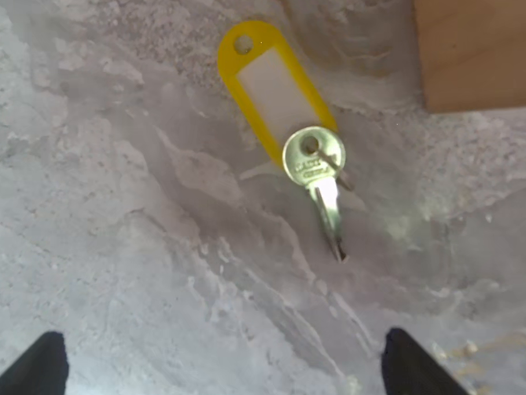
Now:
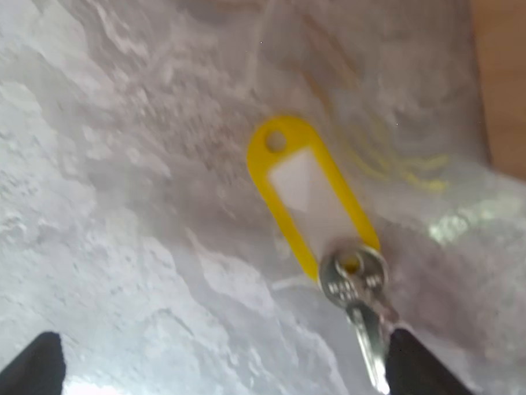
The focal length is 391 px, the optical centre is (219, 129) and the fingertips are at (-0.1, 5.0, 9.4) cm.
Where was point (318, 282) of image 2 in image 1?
[283, 167]
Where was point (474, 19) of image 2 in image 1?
out of view
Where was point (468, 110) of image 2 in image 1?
[405, 7]
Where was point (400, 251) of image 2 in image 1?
[353, 134]
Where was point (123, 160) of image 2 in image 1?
[96, 69]
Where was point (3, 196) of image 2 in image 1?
out of view
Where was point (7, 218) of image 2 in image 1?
out of view
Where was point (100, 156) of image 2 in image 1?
[73, 67]
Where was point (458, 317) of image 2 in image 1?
[401, 188]
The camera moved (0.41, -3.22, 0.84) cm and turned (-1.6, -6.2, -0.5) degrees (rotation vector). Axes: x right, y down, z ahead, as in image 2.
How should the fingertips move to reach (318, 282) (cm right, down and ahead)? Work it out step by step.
Same point in image 1: (283, 167)
Lens distortion: small
Corrected for the turn = (283, 167) rotated by (1.6, 6.2, 0.5) degrees = (327, 158)
Shift in y = 158 - 282 = -124 px
Pixels from centre = 158 - 129 = 29 px
Depth = (focal length * move down - pixels from centre * move ahead) / shift = (391 * (-3.22) - 29 * 0.84) / (-124) = (-1259.02 - 24.36) / (-124) = -1283.38 / (-124) = 10.3 cm
Right of the camera ≈ 2.6 cm
Down from the camera ≈ 3.8 cm
Offset = (right, down, depth) - fingertips = (2.6, 3.8, 10.3) - (-0.1, 5.0, 9.4) = (2.7, -1.2, 0.9) cm
Between the fingers? maybe
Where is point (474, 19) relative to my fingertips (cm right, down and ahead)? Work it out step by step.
Same point in image 1: out of view, so can't triangulate
Depth by eye ≈ 9.7 cm
Right of the camera ≈ 6.3 cm
Down from the camera ≈ -2.5 cm
Offset = (right, down, depth) - fingertips = (6.3, -2.5, 9.7) - (-0.1, 5.0, 9.4) = (6.4, -7.5, 0.3) cm
Between the fingers? no
